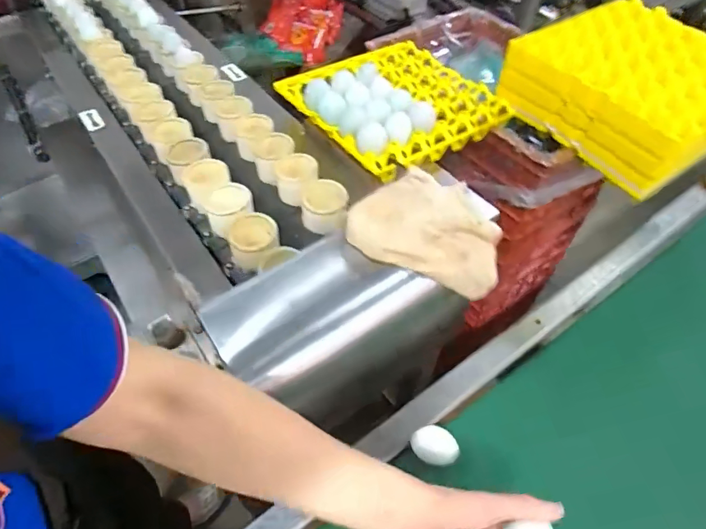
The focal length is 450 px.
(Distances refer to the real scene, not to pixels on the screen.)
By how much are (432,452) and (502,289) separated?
0.611m

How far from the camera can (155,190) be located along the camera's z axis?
1.106 m

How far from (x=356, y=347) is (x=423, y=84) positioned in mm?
507

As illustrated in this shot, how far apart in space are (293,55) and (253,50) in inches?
6.09

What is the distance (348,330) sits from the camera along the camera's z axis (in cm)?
48.7

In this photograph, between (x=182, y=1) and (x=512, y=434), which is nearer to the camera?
(x=512, y=434)

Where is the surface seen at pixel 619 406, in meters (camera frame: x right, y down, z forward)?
(0.358, 0.190, 0.599)

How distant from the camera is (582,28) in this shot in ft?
2.356

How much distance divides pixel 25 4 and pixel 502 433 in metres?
1.442

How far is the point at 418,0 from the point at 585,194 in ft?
3.543

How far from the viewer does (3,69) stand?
139.0 centimetres

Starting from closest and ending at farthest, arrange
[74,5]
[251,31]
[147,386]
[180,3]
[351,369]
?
[147,386] < [351,369] < [74,5] < [180,3] < [251,31]

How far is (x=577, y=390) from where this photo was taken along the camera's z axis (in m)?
0.624

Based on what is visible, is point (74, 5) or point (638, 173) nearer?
point (638, 173)

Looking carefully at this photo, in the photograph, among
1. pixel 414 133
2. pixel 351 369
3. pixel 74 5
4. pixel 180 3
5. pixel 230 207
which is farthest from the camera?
pixel 180 3

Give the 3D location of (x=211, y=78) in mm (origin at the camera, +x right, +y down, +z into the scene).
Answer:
(-261, -343, 824)

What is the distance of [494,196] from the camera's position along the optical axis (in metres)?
0.775

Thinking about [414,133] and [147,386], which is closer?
[147,386]

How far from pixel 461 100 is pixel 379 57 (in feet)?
0.625

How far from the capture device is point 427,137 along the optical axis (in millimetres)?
681

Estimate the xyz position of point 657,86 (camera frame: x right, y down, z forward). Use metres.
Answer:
(0.434, -0.254, 0.637)

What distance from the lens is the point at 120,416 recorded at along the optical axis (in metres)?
0.323

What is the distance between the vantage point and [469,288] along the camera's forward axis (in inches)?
20.72
